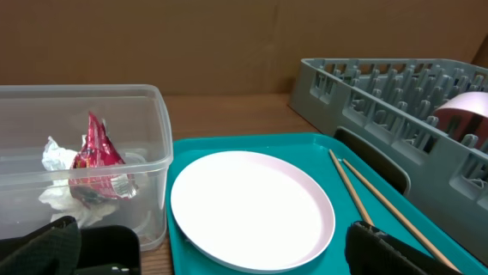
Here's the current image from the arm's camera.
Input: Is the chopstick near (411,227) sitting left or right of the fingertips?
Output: Right.
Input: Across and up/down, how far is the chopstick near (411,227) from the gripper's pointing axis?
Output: 9.2 in to the right and 6.7 in down.
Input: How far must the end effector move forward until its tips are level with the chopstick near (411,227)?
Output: 6.8 in.
